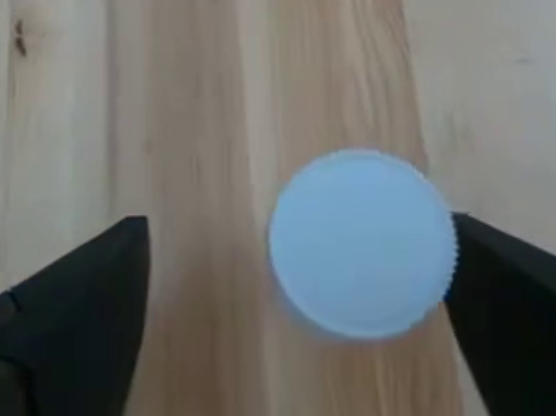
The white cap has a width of three centimetres.
